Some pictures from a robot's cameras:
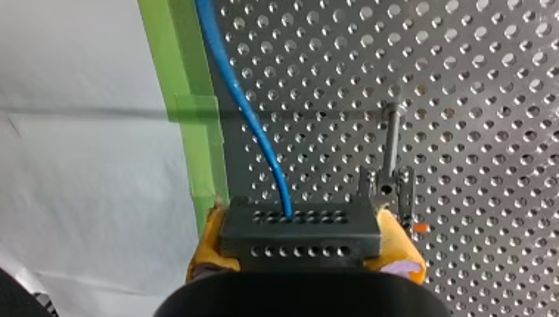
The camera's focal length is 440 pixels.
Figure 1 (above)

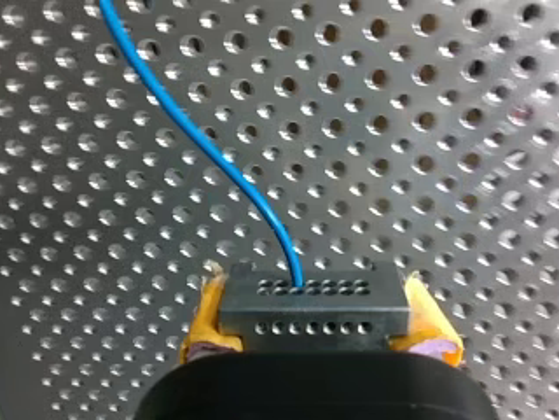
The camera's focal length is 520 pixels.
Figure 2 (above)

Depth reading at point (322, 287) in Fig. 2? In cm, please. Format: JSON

{"estimate_cm": 11.9}

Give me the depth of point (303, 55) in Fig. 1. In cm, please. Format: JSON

{"estimate_cm": 35.7}

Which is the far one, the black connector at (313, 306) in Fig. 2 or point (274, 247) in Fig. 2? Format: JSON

{"estimate": "point (274, 247) in Fig. 2"}

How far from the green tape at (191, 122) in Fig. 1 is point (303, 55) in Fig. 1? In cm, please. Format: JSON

{"estimate_cm": 12.5}

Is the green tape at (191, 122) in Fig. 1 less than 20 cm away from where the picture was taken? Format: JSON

{"estimate": false}

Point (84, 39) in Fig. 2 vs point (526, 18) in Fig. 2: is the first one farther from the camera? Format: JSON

{"estimate": true}

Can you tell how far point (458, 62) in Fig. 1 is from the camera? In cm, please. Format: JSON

{"estimate_cm": 32.6}

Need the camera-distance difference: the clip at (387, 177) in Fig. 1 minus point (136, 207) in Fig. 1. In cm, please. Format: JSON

{"estimate_cm": -22.6}

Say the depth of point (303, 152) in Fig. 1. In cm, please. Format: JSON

{"estimate_cm": 39.4}

